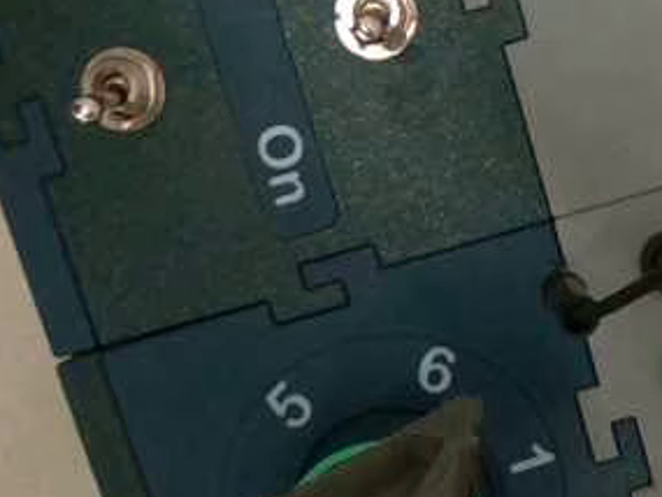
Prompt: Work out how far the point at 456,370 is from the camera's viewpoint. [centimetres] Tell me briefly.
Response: The camera sees the point at 456,370 at a depth of 20.9 cm.

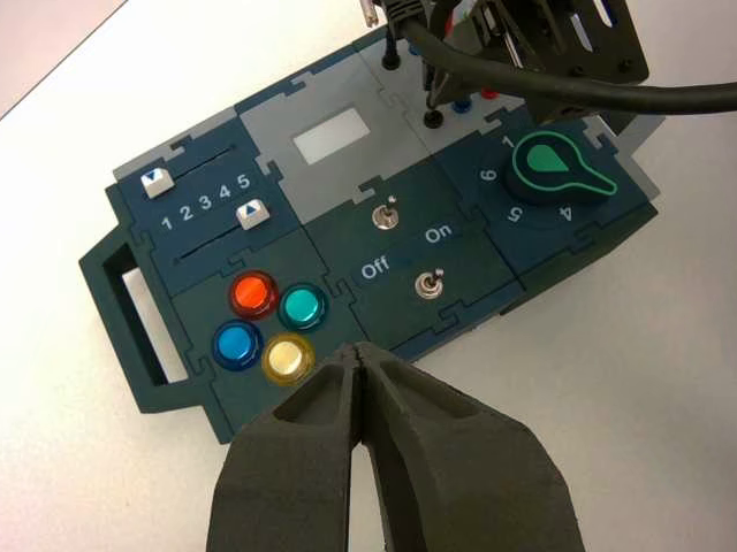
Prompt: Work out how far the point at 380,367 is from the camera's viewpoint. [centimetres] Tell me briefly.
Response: The camera sees the point at 380,367 at a depth of 11.7 cm.

